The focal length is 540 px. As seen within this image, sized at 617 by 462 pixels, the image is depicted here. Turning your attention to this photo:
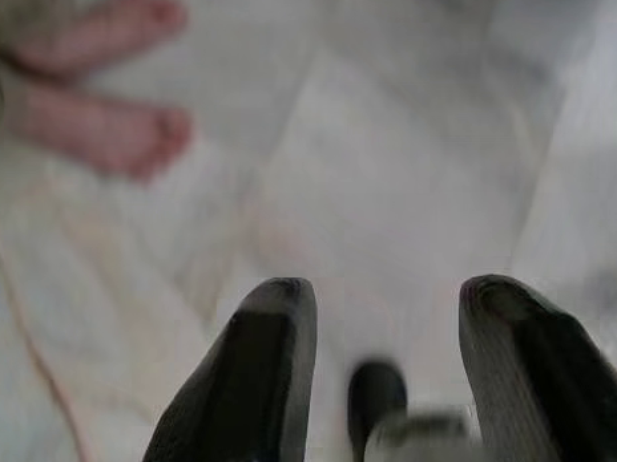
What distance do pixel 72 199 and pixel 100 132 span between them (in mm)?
95

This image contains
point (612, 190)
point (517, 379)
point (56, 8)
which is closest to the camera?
point (517, 379)

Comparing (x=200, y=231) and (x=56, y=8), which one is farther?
(x=200, y=231)

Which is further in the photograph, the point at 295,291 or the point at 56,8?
the point at 56,8

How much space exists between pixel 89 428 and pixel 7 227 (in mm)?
265

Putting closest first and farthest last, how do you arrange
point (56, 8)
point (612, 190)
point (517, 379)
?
point (517, 379) < point (56, 8) < point (612, 190)

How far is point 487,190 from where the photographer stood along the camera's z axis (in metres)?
0.659

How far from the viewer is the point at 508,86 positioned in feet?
2.246

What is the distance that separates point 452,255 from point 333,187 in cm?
16.9

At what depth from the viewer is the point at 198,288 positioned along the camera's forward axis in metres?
0.655

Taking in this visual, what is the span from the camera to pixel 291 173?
26.42 inches

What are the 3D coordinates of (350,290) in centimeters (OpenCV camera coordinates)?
(5.0, 7.2, 64.3)

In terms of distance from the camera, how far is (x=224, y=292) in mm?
652

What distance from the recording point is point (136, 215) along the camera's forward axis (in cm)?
67.3

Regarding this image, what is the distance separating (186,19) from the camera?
0.729m

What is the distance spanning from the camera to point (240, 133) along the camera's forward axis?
684mm

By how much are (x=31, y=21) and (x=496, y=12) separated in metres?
0.552

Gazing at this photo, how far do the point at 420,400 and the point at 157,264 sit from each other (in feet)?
1.167

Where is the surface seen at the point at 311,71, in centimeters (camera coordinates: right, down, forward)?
(0.5, -20.5, 69.7)

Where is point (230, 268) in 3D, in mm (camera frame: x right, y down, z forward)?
(-94, 46, 656)

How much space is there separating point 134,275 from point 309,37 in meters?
0.374

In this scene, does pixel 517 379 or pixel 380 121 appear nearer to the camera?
pixel 517 379

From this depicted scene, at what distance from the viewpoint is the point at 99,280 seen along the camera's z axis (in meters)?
0.665
